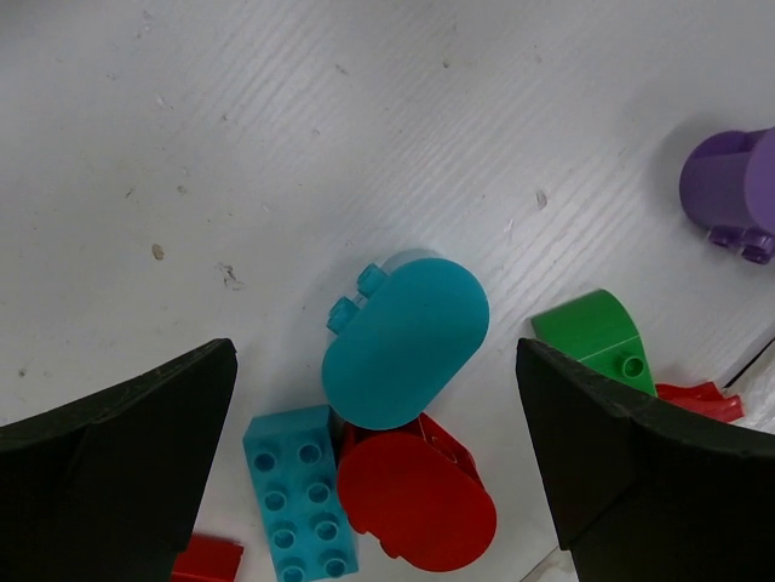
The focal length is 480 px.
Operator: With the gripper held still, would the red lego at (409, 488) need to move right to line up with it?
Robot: no
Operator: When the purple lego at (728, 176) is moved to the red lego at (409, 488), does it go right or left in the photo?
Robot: left
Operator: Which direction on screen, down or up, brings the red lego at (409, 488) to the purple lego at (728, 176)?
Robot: up
